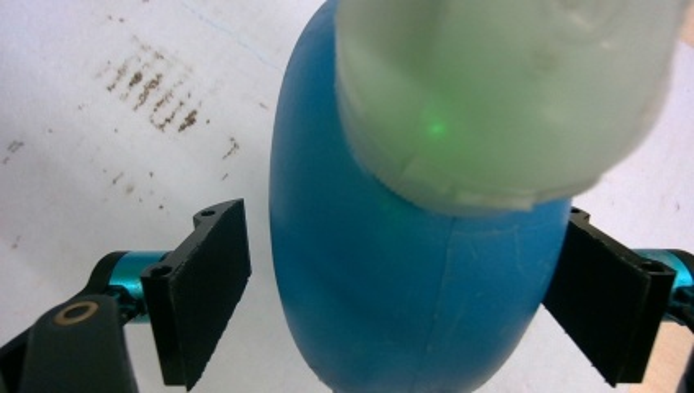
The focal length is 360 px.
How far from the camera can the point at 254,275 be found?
20.9cm

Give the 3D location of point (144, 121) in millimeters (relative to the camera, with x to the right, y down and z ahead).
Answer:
(-127, -47, 223)

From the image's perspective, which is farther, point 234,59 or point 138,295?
point 234,59

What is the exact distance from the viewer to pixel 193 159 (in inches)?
8.66

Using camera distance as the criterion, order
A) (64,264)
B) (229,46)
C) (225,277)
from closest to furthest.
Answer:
(225,277) → (64,264) → (229,46)

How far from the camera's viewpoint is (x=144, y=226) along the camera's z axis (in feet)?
0.691

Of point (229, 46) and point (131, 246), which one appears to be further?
point (229, 46)

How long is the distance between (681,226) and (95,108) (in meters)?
0.388

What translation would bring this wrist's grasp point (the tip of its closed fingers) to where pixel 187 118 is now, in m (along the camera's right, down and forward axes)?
(-0.110, -0.056, 0.112)

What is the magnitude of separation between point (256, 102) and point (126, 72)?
0.281 ft

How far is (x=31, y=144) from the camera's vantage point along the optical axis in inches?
8.49

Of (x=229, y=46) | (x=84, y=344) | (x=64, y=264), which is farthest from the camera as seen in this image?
(x=229, y=46)

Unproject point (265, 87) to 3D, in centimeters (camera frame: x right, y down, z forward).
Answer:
(-5.2, -7.1, 23.2)

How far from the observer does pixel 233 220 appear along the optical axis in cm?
9.8

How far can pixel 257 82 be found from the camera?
0.762ft

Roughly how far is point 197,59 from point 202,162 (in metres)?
0.071

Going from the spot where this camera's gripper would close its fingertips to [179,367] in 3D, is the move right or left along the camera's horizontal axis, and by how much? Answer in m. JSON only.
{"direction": "left", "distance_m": 0.040}

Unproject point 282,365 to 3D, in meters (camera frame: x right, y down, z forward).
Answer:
(-0.036, 0.096, 0.201)

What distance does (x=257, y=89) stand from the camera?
0.231 metres

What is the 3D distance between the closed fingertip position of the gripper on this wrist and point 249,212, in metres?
0.124

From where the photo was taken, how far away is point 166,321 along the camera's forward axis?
0.064 metres

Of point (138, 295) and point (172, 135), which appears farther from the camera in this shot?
point (172, 135)

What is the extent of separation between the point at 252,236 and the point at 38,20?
0.201 meters

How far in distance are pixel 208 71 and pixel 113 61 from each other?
61mm

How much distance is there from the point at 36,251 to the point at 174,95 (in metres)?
0.121

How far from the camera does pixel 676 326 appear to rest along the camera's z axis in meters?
0.232

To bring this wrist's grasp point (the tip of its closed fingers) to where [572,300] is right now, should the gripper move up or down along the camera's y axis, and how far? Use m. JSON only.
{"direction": "down", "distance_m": 0.018}
